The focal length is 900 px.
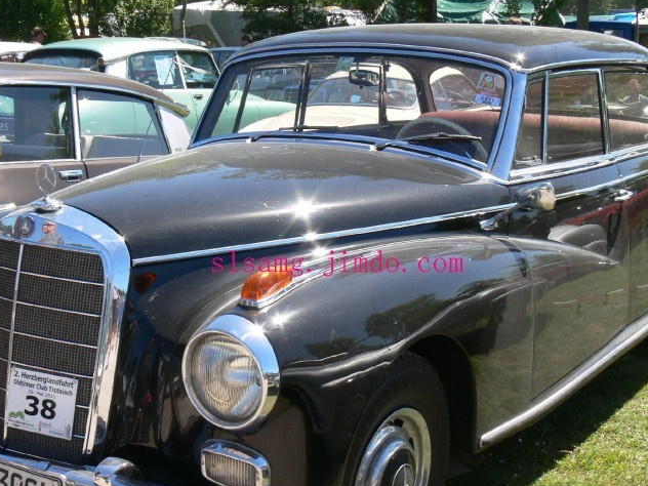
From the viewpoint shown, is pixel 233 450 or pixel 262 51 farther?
pixel 262 51

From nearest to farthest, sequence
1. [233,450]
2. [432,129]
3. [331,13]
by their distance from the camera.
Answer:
1. [233,450]
2. [432,129]
3. [331,13]

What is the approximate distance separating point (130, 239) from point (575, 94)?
7.49ft

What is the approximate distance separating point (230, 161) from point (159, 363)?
47.6 inches

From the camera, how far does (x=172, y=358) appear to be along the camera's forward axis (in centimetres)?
258

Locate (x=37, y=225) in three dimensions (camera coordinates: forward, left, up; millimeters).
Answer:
(2846, 913, 57)

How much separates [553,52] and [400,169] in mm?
1067

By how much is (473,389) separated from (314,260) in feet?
2.45

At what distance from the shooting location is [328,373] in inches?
97.8

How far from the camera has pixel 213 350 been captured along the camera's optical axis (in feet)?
7.97

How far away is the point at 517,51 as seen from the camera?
12.6ft

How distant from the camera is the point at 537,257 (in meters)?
3.45

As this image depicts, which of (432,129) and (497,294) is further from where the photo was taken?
(432,129)

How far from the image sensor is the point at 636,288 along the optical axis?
442 cm

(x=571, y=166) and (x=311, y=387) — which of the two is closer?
(x=311, y=387)

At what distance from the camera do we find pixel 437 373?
3.07m

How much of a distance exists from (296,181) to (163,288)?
0.75 meters

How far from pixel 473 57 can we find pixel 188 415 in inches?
80.7

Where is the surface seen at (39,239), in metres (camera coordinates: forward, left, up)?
(2.83, 0.90, 0.01)

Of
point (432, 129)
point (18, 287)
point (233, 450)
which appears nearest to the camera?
point (233, 450)

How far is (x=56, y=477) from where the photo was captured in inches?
100.0

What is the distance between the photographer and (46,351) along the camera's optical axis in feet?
9.14

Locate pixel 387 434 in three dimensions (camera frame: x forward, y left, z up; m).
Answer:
(2.75, -0.19, -0.58)
